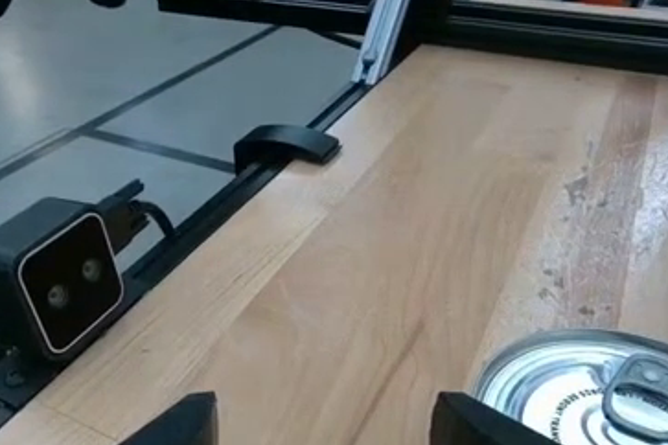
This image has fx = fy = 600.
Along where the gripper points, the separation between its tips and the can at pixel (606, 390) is 5.7 cm.
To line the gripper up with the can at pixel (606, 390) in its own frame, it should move 8.8 cm to the right and 2.5 cm down.
